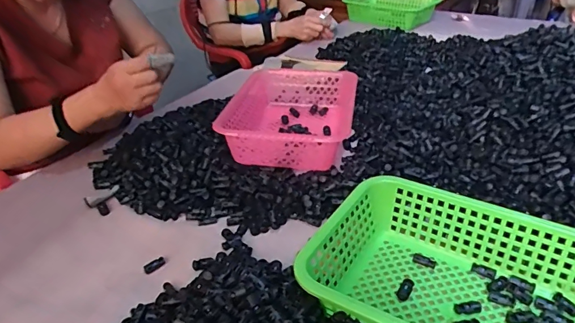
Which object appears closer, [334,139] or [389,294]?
[389,294]

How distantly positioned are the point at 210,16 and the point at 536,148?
106.8cm

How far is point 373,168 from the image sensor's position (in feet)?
2.241

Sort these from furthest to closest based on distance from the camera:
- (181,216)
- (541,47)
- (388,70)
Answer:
(388,70) > (541,47) > (181,216)

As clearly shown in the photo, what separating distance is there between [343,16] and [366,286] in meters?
1.308

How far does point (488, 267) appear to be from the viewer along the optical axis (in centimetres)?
53.2

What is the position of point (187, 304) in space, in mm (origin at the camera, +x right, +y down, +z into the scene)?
(-102, 146, 450)

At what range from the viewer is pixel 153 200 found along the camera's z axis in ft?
2.164

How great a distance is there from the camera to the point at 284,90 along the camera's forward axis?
0.942 m

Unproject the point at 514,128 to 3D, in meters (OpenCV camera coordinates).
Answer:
(0.376, -0.055, 0.732)

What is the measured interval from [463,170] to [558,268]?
0.733 ft

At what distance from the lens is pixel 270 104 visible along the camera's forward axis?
3.019 ft

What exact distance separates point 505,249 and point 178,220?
43.3 cm

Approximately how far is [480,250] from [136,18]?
0.867m

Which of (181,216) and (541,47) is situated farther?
(541,47)

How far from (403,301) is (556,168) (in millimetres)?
323

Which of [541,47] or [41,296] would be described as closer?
[41,296]

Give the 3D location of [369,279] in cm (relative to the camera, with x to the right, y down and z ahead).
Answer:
(9.9, 14.2, 53.3)

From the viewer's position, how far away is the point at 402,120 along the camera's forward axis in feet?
2.636

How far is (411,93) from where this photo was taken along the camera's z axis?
0.938 m

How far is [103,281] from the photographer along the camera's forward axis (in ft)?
1.752

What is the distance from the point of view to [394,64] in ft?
3.727

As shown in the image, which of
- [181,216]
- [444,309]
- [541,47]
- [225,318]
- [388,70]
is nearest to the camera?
[225,318]
